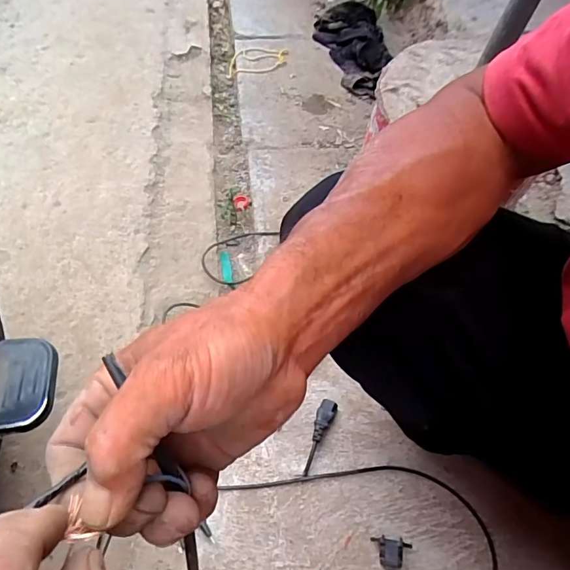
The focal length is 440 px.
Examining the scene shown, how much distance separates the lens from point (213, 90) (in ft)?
4.220

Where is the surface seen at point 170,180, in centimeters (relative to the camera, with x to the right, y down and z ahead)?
(-27.2, -24.5, 102.3)

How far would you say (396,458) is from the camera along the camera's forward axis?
0.605 m

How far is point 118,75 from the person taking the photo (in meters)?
1.239

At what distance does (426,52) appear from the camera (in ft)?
2.444

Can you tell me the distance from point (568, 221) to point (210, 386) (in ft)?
3.157

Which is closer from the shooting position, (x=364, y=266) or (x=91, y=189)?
(x=364, y=266)

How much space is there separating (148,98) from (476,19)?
2.999ft

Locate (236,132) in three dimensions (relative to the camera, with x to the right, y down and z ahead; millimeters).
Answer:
(-133, -404, 1176)

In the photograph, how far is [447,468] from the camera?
1.960ft

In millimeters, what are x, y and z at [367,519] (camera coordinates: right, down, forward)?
(102, 296, 560)

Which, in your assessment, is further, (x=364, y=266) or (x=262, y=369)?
(x=364, y=266)

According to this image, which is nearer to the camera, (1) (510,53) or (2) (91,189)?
(1) (510,53)

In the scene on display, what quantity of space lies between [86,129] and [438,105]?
103.4 centimetres

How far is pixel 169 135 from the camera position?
43.76 inches

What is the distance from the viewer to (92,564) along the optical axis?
0.142 metres

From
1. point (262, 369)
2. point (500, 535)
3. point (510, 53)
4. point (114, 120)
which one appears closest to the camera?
point (262, 369)

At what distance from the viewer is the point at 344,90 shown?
1333 mm

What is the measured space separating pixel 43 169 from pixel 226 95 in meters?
0.573

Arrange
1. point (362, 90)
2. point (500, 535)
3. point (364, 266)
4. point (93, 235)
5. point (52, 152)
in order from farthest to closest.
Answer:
point (362, 90)
point (52, 152)
point (93, 235)
point (500, 535)
point (364, 266)

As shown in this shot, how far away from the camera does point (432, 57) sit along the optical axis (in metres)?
0.740

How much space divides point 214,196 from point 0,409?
0.684 m

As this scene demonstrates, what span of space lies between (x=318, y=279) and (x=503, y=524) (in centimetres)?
51.0
